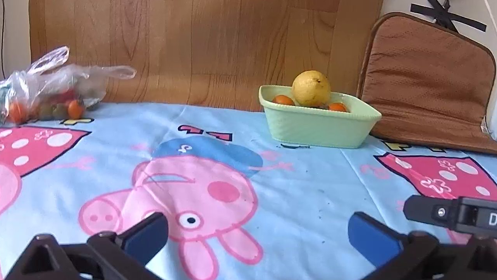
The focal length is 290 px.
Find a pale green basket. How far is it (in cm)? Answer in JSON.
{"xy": [290, 123], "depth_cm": 37.4}
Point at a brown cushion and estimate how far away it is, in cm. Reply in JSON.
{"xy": [428, 78], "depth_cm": 53.4}
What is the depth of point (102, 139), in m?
0.343
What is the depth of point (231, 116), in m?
0.479
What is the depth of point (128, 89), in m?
0.518
